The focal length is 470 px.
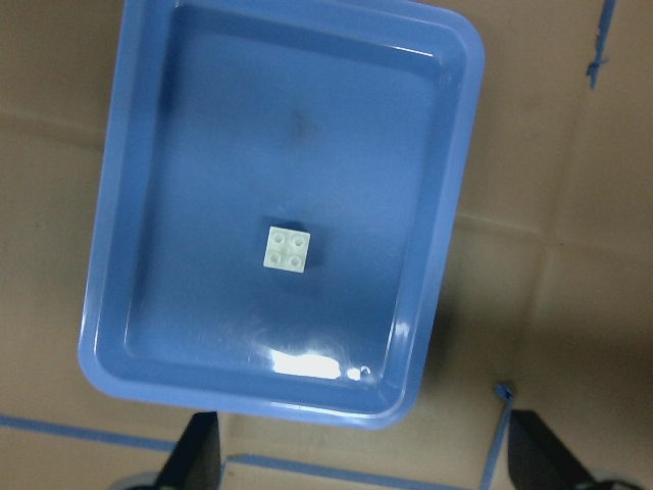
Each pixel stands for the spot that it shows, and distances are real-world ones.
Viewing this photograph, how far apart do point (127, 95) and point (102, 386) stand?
0.715ft

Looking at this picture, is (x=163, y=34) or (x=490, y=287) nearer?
(x=163, y=34)

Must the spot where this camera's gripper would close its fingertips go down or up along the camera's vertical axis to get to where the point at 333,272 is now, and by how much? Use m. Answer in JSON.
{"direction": "up", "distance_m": 0.035}

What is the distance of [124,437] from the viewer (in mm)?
398

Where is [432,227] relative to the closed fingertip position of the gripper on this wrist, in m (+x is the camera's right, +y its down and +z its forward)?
(0.070, -0.072, 0.220)

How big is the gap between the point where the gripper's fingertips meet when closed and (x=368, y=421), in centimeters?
23.2

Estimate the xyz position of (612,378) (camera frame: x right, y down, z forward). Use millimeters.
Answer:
(261, 124, 436)

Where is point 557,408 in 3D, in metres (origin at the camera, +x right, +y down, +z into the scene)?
(0.209, 0.151, 0.433)

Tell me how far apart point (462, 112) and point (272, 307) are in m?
0.221

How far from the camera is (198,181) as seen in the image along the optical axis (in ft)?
1.256

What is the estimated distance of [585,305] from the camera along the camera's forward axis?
0.427 m

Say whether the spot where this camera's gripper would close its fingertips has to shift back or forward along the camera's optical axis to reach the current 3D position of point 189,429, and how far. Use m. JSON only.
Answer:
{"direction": "back", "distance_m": 0.029}

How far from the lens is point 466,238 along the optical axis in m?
0.410

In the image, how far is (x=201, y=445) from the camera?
0.125 metres

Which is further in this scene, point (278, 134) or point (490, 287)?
point (490, 287)

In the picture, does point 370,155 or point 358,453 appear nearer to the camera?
point 370,155

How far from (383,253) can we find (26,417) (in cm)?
32.7

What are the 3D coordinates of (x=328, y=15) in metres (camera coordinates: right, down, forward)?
(-0.002, -0.180, 0.371)

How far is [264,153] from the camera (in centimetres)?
38.6

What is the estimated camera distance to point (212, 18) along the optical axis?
14.66 inches

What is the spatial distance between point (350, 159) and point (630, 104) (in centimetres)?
25.3

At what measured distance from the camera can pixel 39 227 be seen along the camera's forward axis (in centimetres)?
37.6

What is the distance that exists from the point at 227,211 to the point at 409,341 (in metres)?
0.184

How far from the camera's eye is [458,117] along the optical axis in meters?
0.371

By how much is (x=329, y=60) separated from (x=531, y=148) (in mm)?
189
